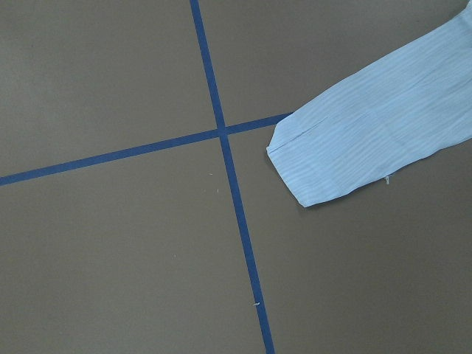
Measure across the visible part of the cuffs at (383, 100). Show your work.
Actual size ≈ 12.5 cm
Opposite edges: (363, 68), (419, 159)
Size in pixels = √((419 - 363)² + (159 - 68)²) = 107 px
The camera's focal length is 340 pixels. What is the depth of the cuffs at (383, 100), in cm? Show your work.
Depth = focal length · actual size / size in pixels = 340 · 12.5 / 107 = 39.7 cm
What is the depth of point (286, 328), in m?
0.391
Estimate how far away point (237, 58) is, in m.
0.414
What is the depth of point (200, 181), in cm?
40.6
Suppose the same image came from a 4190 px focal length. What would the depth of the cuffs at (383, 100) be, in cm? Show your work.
Depth = focal length · actual size / size in pixels = 4190 · 12.5 / 107 = 489.5 cm
